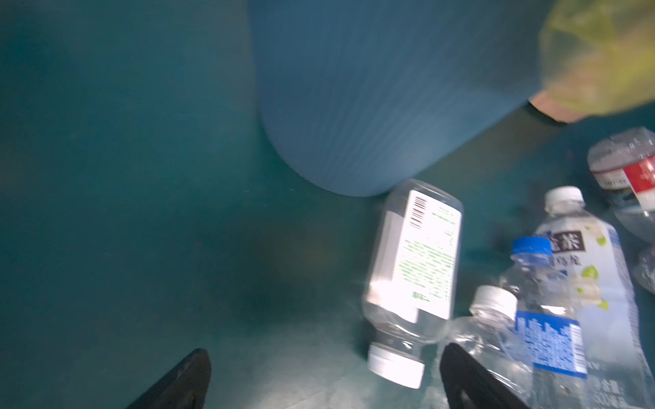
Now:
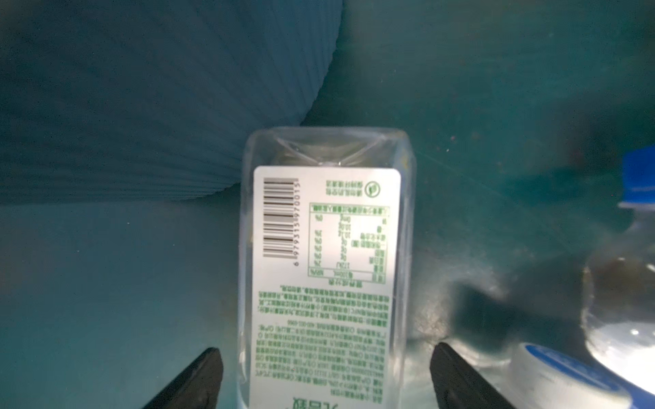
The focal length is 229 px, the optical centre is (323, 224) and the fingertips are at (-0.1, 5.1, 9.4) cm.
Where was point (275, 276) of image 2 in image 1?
[412, 234]
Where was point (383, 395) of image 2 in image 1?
[449, 298]
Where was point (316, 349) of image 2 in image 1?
[423, 271]
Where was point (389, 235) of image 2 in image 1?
[455, 233]
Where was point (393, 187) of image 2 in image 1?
[458, 217]
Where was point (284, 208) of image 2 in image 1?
[420, 209]
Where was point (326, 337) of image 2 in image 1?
[427, 267]
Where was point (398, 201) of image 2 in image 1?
[458, 223]
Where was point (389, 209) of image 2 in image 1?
[456, 224]
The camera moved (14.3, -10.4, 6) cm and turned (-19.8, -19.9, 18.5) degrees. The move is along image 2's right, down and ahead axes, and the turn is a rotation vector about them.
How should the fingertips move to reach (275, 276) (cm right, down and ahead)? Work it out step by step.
Same point in image 1: (412, 234)
Lens distortion: small
With the camera's turn undone = (412, 234) rotated by (19.8, 19.9, -18.5) degrees = (518, 90)
Parallax in x = 518 - 275 = 243 px
Pixels from centre = 518 - 323 = 195 px
Depth = (focal length × move right - pixels from centre × move ahead) / parallax = (229 × 14.3 - 195 × 6) / 243 = (3274.7 - 1170) / 243 = 2104.7 / 243 = 8.7 cm
Right of the camera ≈ -1.8 cm
Down from the camera ≈ 1.8 cm
From the fingertips = (right, down, depth) - fingertips = (-1.8, 1.8, 8.7) - (-0.1, 5.1, 9.4) = (-1.7, -3.3, -0.7) cm
Between the fingers? no
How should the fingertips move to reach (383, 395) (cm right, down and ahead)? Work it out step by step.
Same point in image 1: (449, 298)
Lens distortion: small
With the camera's turn undone = (449, 298) rotated by (19.8, 19.9, -18.5) degrees = (588, 155)
Parallax in y = 155 - 395 = -240 px
Pixels from centre = 155 - 224 = -69 px
Depth = (focal length × move down - pixels from centre × move ahead) / parallax = (229 × (-10.4) - (-69) × 6) / (-240) = (-2381.6 - (-414)) / (-240) = -1967.6 / (-240) = 8.2 cm
Right of the camera ≈ 2.2 cm
Down from the camera ≈ 5.7 cm
From the fingertips = (right, down, depth) - fingertips = (2.2, 5.7, 8.2) - (-0.1, 5.1, 9.4) = (2.3, 0.6, -1.2) cm
Between the fingers? maybe
